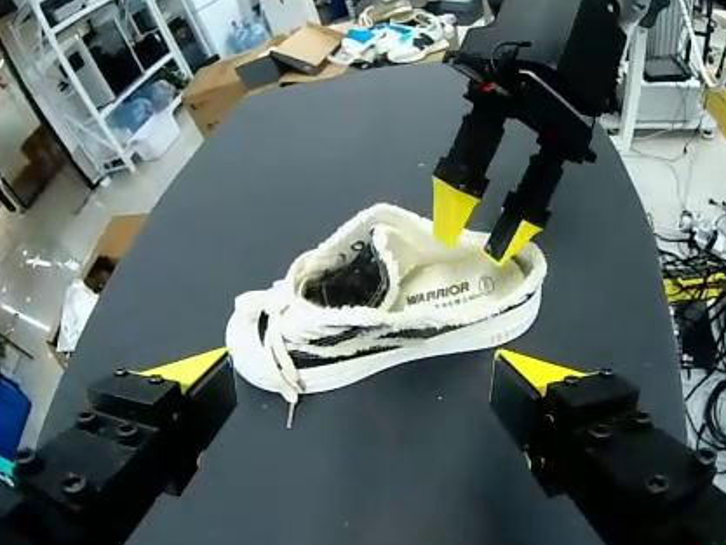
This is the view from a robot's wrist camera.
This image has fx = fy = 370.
Question: Find the depth of pixel column 385, row 21.
(A) 48.3 inches
(B) 26.3 inches
Answer: A

Question: How far from the camera would you say pixel column 267, row 18 is?
(A) 123.9 inches
(B) 40.8 inches
(C) 216.0 inches
(D) 71.1 inches
Answer: A

Question: distance camera pixel column 403, row 227
(A) 2.9 inches
(B) 10.1 inches
(C) 5.5 inches
Answer: B

Question: Guess how far pixel column 235, row 262 is from the lens.
(A) 16.1 inches
(B) 24.0 inches
(C) 10.8 inches
Answer: A

Question: What's the distance from my viewpoint to pixel column 389, row 94?
(A) 42.9 inches
(B) 21.8 inches
Answer: B

Question: Say whether pixel column 263, row 30 is located less than 300 inches from the camera that shot this.
(A) Yes
(B) No
Answer: A

Question: Measure the straight-line distance from pixel column 385, row 21 to pixel column 403, row 227.
(A) 54.0 inches
(B) 86.9 inches
Answer: A

